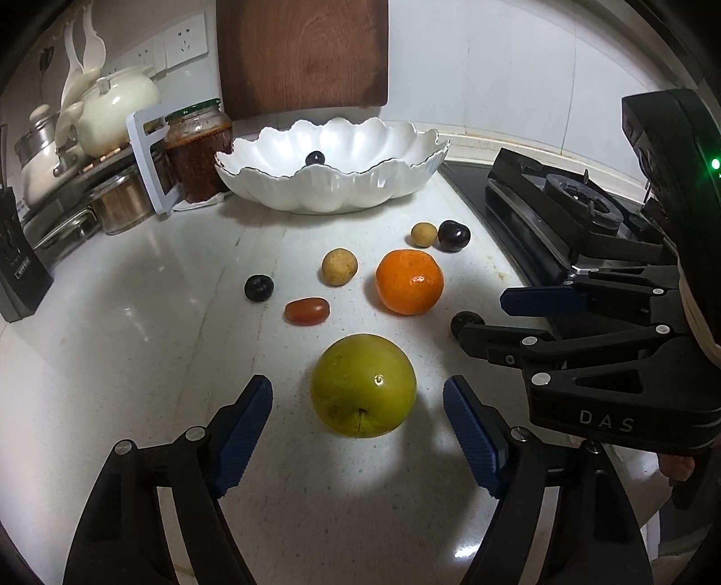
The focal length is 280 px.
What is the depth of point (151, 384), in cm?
14.8
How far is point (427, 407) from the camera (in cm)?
14.0
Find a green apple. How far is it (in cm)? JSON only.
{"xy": [363, 390], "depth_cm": 10.5}
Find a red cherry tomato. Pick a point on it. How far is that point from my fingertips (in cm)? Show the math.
Where the fingertips would meet: at (357, 378), depth ≈ 13.1 cm
Red cherry tomato: at (307, 311), depth ≈ 17.4 cm
Forward = object depth − fingertip depth = 17.4 − 13.1 = 4.3 cm
Right of the fingertips ≈ -3.2 cm
Down from the fingertips ≈ -3.1 cm
Total distance = √(forward² + right² + down²) = √(4.3² + (-3.2)² + (-3.1)²) = 6.2 cm
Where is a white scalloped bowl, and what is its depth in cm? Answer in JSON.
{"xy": [361, 198], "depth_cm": 24.2}
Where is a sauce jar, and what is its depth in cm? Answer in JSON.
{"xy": [198, 149], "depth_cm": 27.3}
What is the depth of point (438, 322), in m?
0.180
